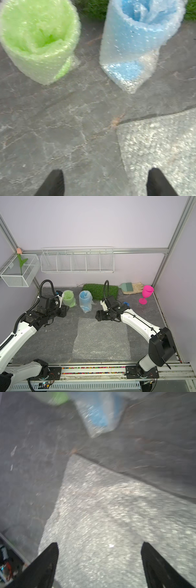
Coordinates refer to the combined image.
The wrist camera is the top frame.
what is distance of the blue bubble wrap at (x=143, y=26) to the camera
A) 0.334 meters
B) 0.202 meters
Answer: B) 0.202 meters
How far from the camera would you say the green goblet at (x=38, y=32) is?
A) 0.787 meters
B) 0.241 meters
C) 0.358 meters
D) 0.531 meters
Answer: B) 0.241 meters
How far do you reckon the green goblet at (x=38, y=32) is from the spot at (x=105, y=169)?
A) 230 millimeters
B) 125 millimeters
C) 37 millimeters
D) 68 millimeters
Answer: A) 230 millimeters
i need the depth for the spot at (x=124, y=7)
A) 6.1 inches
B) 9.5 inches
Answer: B) 9.5 inches
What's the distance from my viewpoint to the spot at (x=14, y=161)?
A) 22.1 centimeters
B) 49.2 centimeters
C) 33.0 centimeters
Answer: C) 33.0 centimeters
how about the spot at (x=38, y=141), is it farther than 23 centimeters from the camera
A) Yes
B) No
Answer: A) Yes
